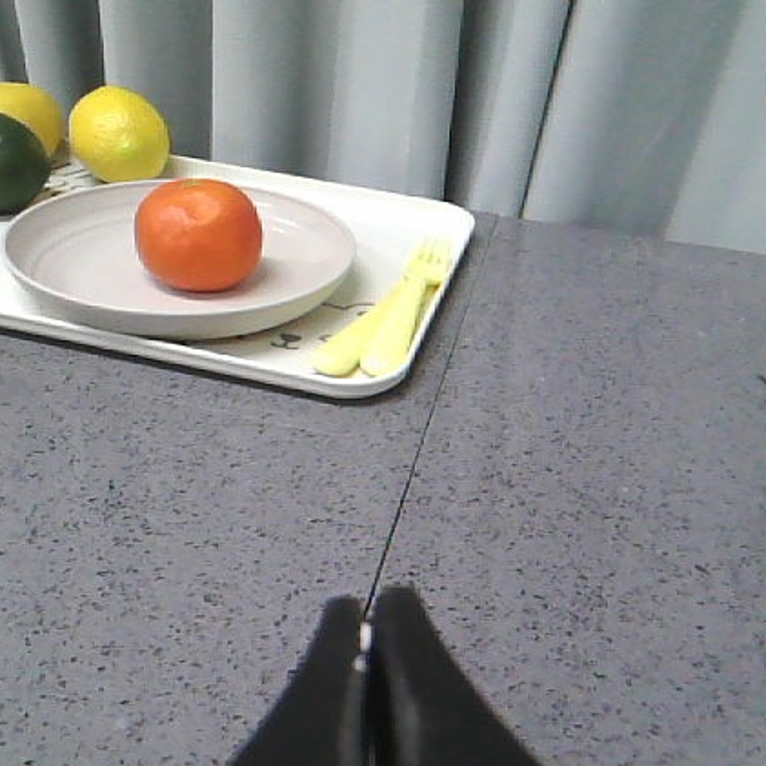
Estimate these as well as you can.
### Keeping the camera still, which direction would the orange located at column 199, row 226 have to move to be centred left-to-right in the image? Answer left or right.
right

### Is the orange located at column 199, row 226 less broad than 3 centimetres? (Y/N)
N

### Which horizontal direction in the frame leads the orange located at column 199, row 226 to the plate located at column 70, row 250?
left

